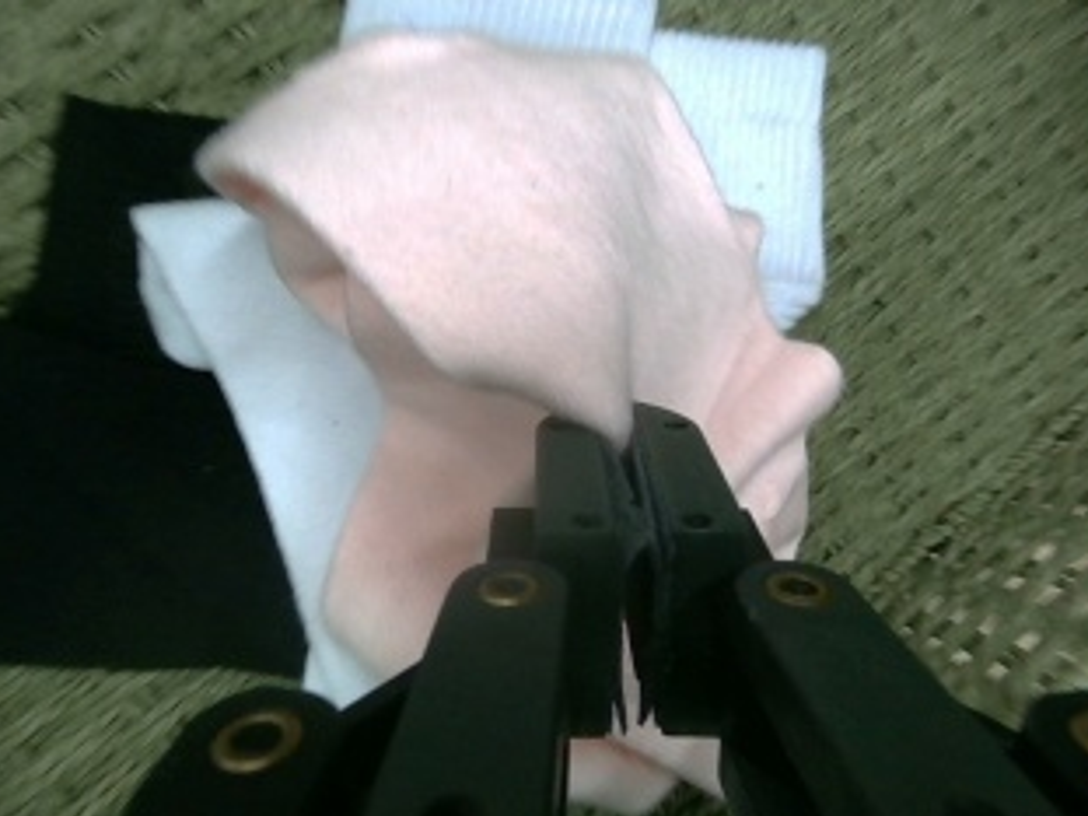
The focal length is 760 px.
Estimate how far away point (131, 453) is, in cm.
14.8
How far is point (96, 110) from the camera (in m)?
0.157
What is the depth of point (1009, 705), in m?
0.144
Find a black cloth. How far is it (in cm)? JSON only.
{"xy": [36, 527], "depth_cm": 15.0}
